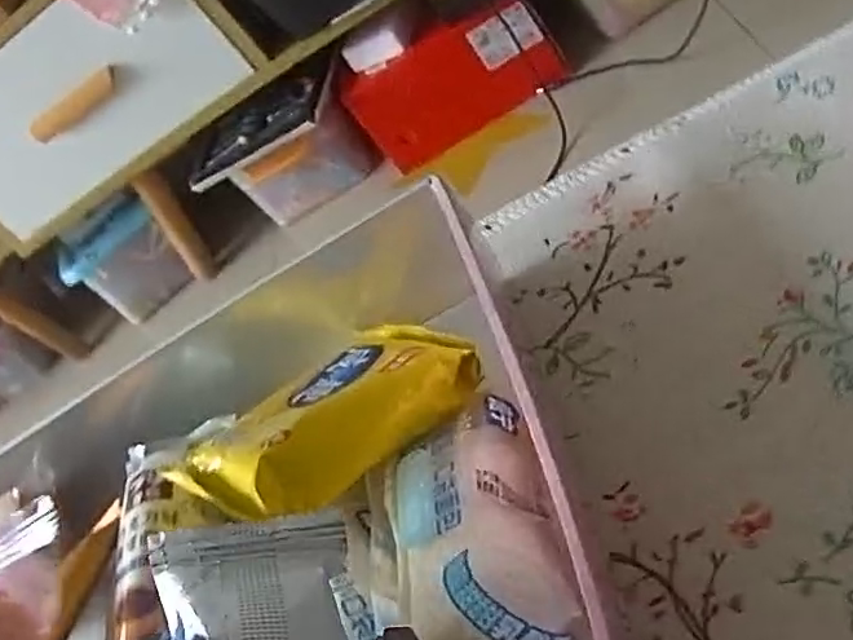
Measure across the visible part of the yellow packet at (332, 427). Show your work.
True span ≈ 7.9 cm
Opposite edges: (214, 504), (465, 341)
Apparent span = √((465 - 214)² + (504 - 341)²) = 299 px
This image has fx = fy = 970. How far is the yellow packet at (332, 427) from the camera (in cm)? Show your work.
Distance = focal length × true span / apparent span = 970 × 7.9 / 299 = 25.6 cm
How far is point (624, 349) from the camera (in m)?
0.249
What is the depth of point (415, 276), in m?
0.292
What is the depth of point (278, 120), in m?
1.014
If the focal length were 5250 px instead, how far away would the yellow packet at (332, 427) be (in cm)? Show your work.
Distance = focal length × true span / apparent span = 5250 × 7.9 / 299 = 138.7 cm
